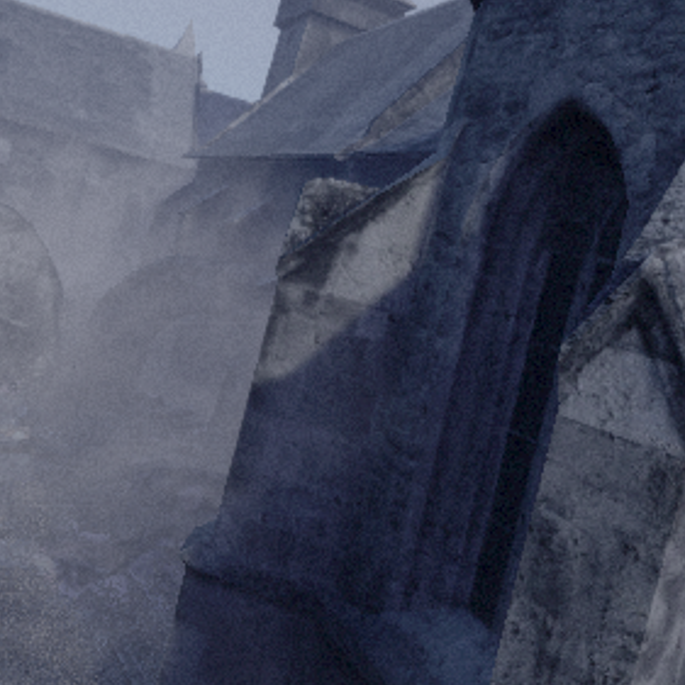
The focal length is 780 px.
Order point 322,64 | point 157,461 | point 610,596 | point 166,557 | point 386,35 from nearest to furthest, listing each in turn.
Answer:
point 610,596, point 166,557, point 157,461, point 386,35, point 322,64

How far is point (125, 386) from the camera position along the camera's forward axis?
17592mm

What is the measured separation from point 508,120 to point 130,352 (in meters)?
13.2

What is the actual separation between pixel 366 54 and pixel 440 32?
4298 millimetres

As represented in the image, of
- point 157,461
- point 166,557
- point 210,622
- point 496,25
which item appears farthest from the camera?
point 157,461

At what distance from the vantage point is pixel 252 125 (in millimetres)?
26760

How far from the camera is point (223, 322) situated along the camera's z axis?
21261 mm

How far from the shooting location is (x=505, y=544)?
599 centimetres

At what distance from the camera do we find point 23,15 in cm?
3500

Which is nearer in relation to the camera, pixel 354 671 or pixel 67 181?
pixel 354 671

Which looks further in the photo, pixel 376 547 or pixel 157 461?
pixel 157 461

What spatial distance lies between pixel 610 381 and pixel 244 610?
165 inches

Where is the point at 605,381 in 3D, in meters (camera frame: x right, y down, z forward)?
(1.03, 0.12, 3.55)

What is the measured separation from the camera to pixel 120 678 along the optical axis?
28.8 ft

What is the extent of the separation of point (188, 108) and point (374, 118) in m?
23.4

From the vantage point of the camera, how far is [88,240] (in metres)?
35.5

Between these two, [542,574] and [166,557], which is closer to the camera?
[542,574]

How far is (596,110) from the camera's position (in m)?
5.16

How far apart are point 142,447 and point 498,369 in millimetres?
10413

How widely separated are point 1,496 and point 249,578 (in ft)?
22.1

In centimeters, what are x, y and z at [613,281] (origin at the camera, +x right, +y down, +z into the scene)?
(119, -32, 385)

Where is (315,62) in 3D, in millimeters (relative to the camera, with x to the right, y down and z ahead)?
(-1031, -10974, 29443)

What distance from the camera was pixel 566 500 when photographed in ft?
11.9
